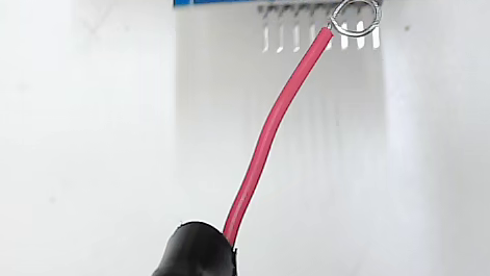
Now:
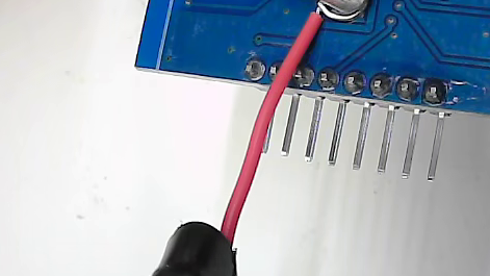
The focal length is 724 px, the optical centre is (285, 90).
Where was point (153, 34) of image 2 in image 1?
out of view
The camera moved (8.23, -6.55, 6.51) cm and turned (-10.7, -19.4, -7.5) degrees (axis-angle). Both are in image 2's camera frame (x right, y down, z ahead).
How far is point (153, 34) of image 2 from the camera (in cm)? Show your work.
Same point in image 1: out of view, so can't triangulate
Estimated depth ≈ 15.8 cm
